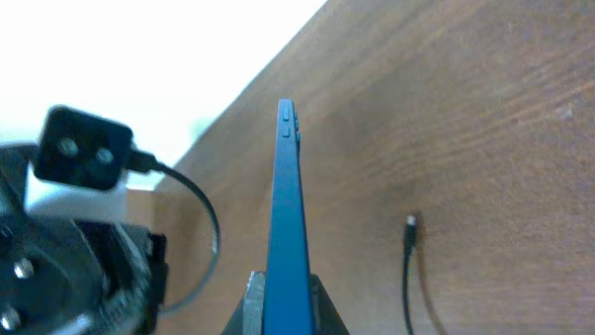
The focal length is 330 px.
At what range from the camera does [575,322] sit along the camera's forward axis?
188 millimetres

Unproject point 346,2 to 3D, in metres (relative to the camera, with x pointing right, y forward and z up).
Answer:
(0.057, 0.381, 0.191)

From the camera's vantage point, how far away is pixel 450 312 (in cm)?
24.4

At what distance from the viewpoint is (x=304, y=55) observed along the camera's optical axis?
0.44 meters

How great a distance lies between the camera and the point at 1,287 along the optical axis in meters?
0.15

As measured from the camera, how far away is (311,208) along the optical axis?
38.8 cm

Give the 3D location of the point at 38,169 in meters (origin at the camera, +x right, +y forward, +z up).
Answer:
(-0.143, 0.178, -0.001)

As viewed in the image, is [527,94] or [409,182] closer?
[527,94]

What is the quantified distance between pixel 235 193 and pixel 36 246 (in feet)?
1.29

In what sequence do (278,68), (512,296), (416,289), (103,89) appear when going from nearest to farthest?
(512,296), (416,289), (278,68), (103,89)

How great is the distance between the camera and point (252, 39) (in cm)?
46.2

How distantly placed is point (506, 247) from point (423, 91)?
0.460 ft

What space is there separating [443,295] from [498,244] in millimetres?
57

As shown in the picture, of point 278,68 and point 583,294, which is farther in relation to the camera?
point 278,68

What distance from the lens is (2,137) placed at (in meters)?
0.61

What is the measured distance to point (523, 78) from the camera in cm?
22.5

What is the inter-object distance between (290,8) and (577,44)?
30.9 cm

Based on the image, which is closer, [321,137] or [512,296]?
[512,296]

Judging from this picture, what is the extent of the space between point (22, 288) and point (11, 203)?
96 millimetres

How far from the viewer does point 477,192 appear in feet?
0.79

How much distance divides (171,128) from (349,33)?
43.7 centimetres

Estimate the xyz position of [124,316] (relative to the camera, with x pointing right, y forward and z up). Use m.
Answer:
(-0.100, 0.188, -0.087)

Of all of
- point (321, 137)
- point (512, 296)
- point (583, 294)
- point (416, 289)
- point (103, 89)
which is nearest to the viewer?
point (583, 294)
